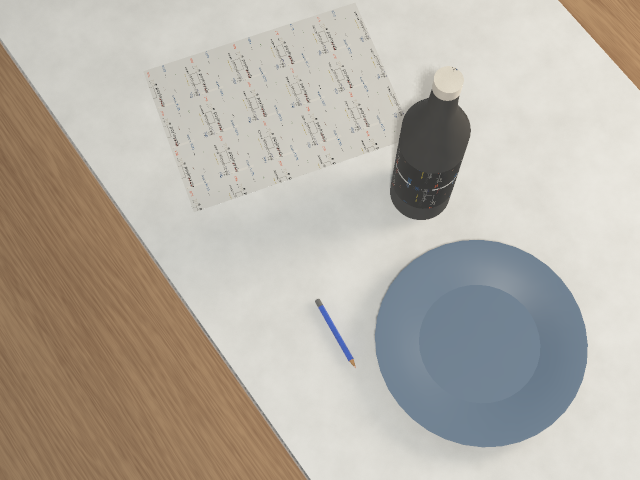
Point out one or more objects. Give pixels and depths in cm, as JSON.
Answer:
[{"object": "bottle", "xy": [431, 149], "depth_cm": 116.4}]

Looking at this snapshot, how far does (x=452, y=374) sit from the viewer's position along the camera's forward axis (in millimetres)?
1283

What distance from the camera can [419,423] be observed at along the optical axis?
4.099 ft

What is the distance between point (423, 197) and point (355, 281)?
0.445 ft

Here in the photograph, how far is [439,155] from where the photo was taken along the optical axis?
1169 millimetres

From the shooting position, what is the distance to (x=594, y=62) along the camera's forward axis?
1.425 metres

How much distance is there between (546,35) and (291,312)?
50.7 cm

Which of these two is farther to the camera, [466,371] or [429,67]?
[429,67]

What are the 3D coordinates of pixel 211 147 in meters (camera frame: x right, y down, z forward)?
(-0.138, -0.118, 1.381)

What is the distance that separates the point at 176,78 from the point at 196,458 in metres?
0.815

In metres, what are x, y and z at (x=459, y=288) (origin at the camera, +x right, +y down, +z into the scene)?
(0.170, 0.059, 1.318)

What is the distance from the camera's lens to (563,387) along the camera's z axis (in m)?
1.268

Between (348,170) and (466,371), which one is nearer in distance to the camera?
(466,371)

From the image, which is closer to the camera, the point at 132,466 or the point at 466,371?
the point at 466,371

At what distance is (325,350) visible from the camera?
1295 mm

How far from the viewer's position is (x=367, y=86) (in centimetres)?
141.1

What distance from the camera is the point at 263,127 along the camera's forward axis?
54.75 inches

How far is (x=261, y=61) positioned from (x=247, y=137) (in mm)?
110
